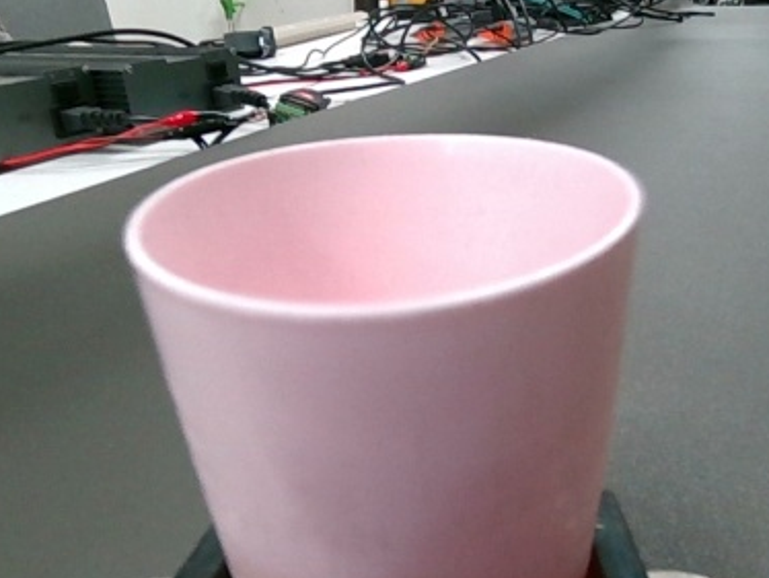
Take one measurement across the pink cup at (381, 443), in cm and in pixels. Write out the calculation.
True size ≈ 5.6 cm
Edge pixels: (188, 443), (607, 443)
Size in the image = 607 - 188 = 419 px
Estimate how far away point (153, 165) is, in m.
0.50
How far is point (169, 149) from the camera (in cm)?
56.6
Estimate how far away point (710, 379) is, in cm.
22.5
